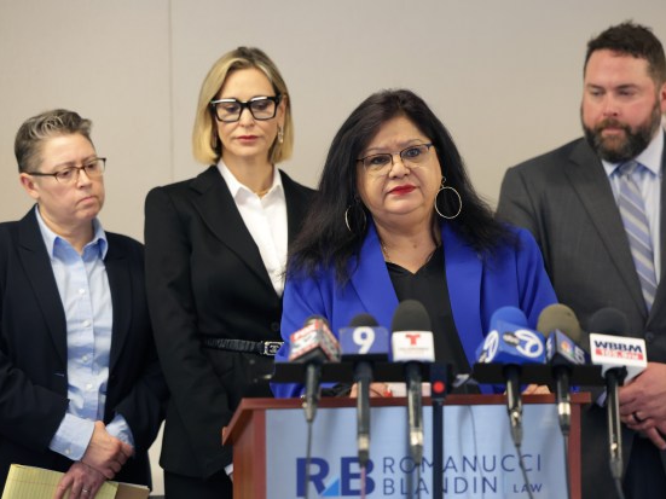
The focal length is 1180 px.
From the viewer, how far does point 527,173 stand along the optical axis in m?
3.97

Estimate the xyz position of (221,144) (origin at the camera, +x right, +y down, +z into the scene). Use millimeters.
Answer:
(-382, -361, 4056)

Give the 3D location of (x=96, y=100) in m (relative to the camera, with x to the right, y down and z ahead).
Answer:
(-1.06, -0.66, 5.29)

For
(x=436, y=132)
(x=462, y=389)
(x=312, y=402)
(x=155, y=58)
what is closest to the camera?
(x=312, y=402)

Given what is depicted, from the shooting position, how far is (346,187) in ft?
10.8

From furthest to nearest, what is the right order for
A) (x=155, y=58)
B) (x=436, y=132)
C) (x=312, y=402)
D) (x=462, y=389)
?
(x=155, y=58)
(x=436, y=132)
(x=462, y=389)
(x=312, y=402)

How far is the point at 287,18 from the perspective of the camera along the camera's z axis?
5425 millimetres

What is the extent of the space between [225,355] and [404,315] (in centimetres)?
150

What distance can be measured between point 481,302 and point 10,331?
154 cm

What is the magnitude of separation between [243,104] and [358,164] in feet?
2.66

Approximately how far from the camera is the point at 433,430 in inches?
89.0

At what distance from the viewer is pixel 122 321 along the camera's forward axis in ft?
12.6

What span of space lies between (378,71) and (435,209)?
2.25 meters

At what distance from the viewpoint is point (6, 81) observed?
531 cm

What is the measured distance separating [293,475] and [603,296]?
170 centimetres

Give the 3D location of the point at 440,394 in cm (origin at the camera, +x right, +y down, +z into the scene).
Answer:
(20, 28, 224)

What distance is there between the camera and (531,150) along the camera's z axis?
5543 mm

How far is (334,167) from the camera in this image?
3297mm

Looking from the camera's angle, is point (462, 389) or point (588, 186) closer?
point (462, 389)

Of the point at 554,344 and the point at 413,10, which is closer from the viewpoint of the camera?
the point at 554,344

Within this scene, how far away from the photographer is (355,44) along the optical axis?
5468 mm

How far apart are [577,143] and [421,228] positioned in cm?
96

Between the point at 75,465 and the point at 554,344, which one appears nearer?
the point at 554,344
